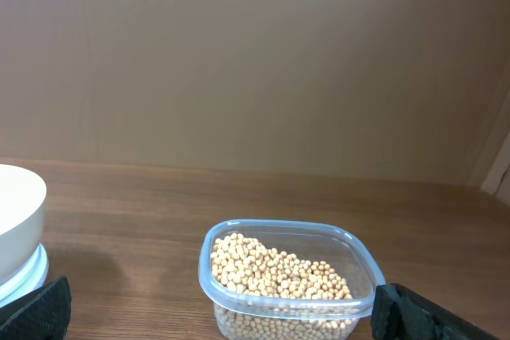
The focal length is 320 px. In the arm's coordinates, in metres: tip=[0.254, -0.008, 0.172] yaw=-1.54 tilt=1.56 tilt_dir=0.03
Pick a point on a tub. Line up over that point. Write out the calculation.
Tub: pixel (365, 262)
Going straight down, the gripper lands: below the picture
Offset right in the picture ~ 0.137 m
Offset up in the picture ~ 0.169 m
Picture right, in the arm's axes = (cos(yaw), sin(yaw)) = (cos(-1.54), sin(-1.54)) = (0.031, -1.000)
Picture up, in the arm's axes = (-sin(yaw), cos(yaw)) = (1.000, 0.031)
Move = offset right * picture right + offset up * picture up = 0.137 * (0.031, -1.000) + 0.169 * (1.000, 0.031) = (0.173, -0.132) m
Goal = tip + move = (0.254, -0.008) + (0.173, -0.132) = (0.427, -0.140) m
Distance to move = sqrt(0.173**2 + (-0.132)**2) = 0.218 m
Lined up before the move (within 0.02 m)? 0.218 >= 0.02, so no
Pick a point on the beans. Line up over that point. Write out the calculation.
Beans: pixel (280, 275)
Going straight down, the gripper lands: below the picture
Offset right in the picture ~ 0.060 m
Offset up in the picture ~ 0.169 m
Picture right, in the arm's axes = (cos(yaw), sin(yaw)) = (cos(-1.54), sin(-1.54)) = (0.031, -1.000)
Picture up, in the arm's axes = (-sin(yaw), cos(yaw)) = (1.000, 0.031)
Move = offset right * picture right + offset up * picture up = 0.060 * (0.031, -1.000) + 0.169 * (1.000, 0.031) = (0.171, -0.055) m
Goal = tip + move = (0.254, -0.008) + (0.171, -0.055) = (0.425, -0.063) m
Distance to move = sqrt(0.171**2 + (-0.055)**2) = 0.180 m
Lined up before the move (within 0.02 m)? 0.180 >= 0.02, so no
